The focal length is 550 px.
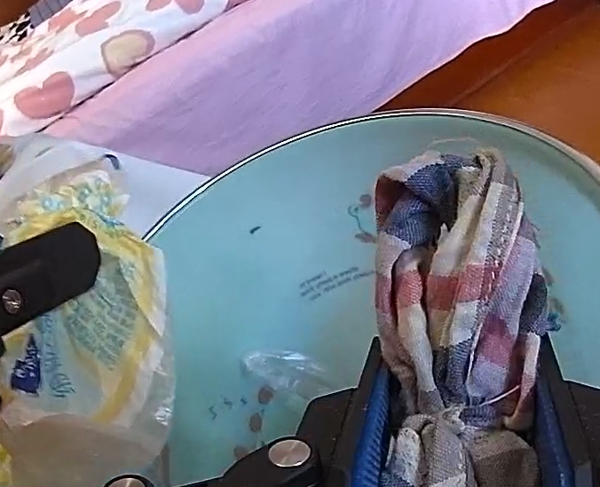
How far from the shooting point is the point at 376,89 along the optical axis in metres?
1.19

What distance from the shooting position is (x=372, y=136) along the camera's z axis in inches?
10.20

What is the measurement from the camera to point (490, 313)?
3.78 inches

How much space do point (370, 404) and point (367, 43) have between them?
44.75 inches

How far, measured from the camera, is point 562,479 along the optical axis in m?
0.07

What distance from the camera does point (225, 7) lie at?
1.05 metres

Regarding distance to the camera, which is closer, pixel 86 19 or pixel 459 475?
pixel 459 475

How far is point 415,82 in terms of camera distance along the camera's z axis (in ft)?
4.10

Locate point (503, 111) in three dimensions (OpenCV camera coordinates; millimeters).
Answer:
(495, -329, 1259)

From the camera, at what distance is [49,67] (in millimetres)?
957

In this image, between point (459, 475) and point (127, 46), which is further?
point (127, 46)

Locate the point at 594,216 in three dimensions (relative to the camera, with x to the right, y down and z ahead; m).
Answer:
(0.101, -0.009, 0.170)

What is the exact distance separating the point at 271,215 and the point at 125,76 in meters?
0.84

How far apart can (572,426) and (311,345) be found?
0.24 m

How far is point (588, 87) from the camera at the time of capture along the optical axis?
1.21 meters

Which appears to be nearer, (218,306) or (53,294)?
(53,294)

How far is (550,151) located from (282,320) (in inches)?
6.95
